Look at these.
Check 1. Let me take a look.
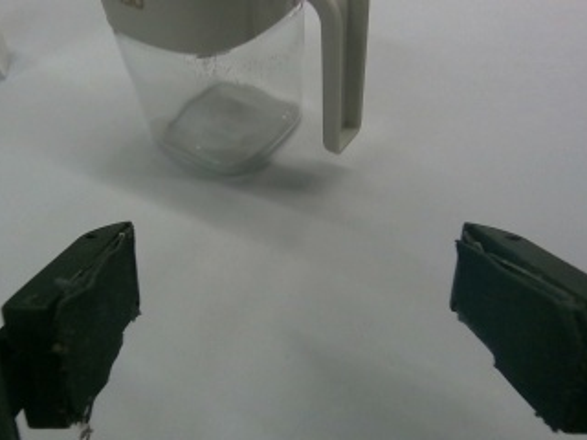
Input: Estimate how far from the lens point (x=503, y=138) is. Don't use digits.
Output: Twenty-one centimetres.
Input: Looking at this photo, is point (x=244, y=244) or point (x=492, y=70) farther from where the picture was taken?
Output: Point (x=492, y=70).
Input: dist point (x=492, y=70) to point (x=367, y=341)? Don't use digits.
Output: Nineteen centimetres.
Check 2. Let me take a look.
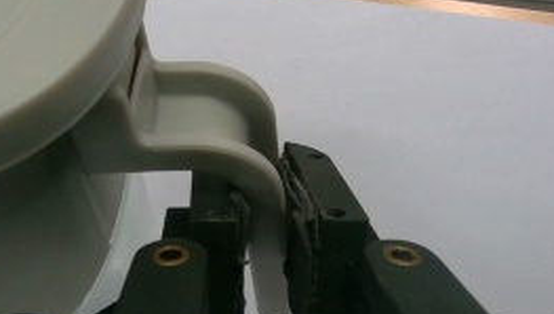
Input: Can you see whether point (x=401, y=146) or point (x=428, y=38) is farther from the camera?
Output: Point (x=428, y=38).
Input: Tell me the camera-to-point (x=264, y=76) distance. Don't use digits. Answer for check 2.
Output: Twenty-six centimetres.
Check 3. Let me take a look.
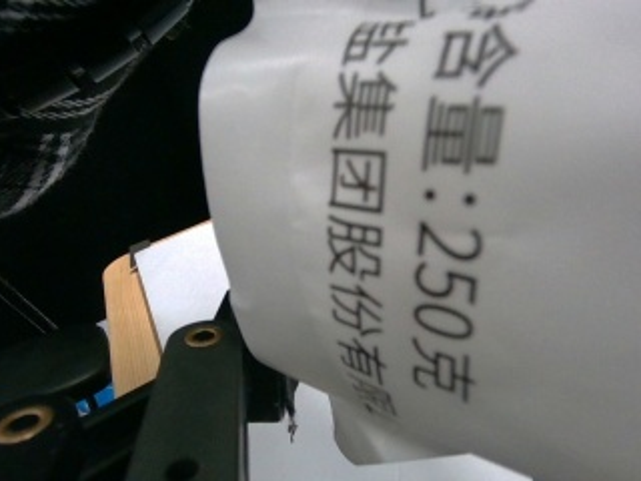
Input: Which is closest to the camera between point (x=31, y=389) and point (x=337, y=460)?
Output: Point (x=337, y=460).
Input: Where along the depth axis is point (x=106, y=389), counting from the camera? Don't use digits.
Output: Thirty-five centimetres.
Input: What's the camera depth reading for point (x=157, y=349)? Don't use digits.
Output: Thirty-one centimetres.
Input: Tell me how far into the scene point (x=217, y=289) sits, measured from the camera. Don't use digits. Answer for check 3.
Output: Thirty-two centimetres.
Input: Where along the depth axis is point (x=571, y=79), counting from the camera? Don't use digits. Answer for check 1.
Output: Twenty-four centimetres.
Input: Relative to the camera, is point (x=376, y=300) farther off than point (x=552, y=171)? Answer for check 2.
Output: No.
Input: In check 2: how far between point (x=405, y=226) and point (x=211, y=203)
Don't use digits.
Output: Thirteen centimetres.
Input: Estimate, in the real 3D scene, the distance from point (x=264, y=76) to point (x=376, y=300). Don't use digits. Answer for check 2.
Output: Twenty-one centimetres.
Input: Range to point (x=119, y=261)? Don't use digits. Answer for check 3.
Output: Forty-three centimetres.
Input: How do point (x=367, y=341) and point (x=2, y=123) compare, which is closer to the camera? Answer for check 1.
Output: Point (x=367, y=341).
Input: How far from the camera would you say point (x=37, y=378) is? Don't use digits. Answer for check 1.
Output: Six centimetres.
